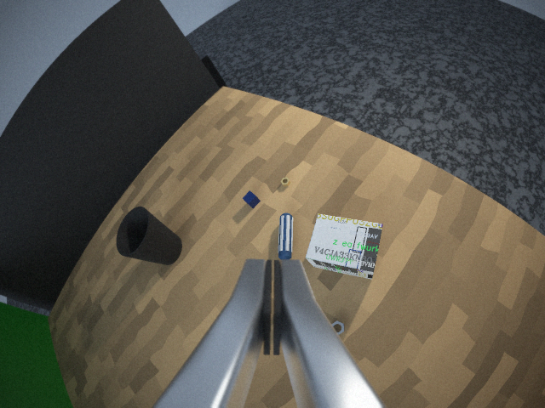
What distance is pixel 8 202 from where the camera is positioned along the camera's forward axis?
13.70 inches

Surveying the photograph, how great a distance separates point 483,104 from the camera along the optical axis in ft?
3.30

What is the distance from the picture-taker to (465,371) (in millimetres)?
174

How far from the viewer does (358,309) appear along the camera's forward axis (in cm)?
26.4

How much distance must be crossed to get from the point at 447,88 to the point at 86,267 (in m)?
1.96

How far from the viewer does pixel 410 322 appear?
0.762 feet

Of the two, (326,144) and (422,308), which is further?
(326,144)

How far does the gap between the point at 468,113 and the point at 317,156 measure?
132.8cm

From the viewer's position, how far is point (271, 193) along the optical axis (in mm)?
387

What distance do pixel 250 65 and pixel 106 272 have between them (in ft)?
6.96

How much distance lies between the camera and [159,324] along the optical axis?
1.144 ft

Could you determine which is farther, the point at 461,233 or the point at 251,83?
the point at 251,83

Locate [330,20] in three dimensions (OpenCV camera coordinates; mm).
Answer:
(616, -1937, 2004)

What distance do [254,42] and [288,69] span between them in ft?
3.07

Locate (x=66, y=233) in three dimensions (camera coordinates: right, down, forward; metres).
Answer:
(-0.590, 0.084, 0.518)

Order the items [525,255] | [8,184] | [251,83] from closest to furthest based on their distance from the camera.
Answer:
[525,255]
[8,184]
[251,83]

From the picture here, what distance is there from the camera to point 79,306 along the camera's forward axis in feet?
1.46
